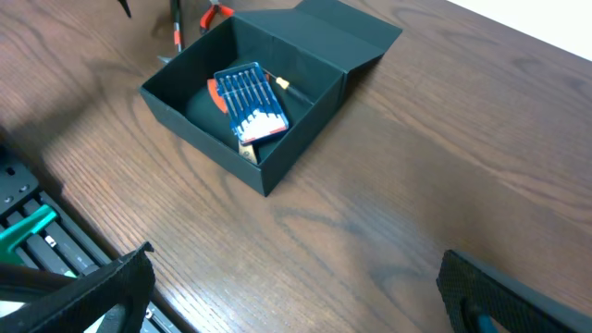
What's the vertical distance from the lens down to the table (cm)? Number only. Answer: 36.5
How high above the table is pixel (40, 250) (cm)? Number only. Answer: 1.8
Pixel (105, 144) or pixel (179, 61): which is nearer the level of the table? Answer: pixel (105, 144)
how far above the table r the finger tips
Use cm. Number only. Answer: 26.5
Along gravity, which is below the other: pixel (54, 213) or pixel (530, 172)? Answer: pixel (530, 172)
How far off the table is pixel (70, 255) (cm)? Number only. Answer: 2.0
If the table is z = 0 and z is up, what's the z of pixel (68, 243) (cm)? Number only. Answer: 2.0
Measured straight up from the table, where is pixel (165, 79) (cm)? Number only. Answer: 6.6
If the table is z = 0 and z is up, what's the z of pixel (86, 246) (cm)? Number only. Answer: 1.8
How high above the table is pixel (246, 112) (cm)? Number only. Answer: 3.0
